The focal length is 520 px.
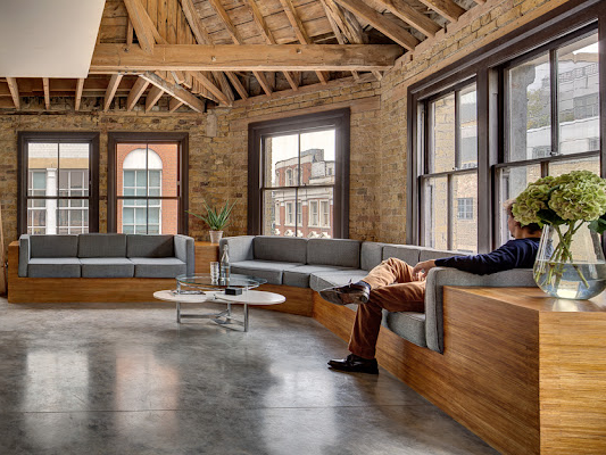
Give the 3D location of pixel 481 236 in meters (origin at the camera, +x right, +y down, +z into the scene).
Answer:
(1.52, 0.07, 4.45)

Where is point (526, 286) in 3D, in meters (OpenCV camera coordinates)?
(1.26, 0.33, 2.95)

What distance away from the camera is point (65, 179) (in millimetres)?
7570

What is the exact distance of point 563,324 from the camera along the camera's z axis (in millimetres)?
2231

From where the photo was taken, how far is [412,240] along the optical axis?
5.51 meters

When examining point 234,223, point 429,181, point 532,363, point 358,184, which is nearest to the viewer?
point 532,363

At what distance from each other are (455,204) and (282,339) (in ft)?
6.82

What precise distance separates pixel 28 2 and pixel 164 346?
2.79m

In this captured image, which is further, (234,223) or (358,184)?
(234,223)

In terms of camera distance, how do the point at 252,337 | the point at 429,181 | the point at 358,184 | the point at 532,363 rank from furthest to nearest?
the point at 358,184 → the point at 429,181 → the point at 252,337 → the point at 532,363

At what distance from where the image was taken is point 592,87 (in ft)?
11.2

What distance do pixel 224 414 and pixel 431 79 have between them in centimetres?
380

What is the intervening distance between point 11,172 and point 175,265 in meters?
3.25

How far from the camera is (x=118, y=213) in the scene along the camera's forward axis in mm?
7754

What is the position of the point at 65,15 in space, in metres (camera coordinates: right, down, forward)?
(-1.87, -1.66, 4.02)

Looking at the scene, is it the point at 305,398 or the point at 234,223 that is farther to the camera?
the point at 234,223

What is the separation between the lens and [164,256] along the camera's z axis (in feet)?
23.4

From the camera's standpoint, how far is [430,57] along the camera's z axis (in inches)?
206

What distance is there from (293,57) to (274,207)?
2.22 meters

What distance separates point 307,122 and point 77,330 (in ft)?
12.5

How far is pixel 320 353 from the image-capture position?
412cm

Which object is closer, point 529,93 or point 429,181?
point 529,93

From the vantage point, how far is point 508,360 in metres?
2.39
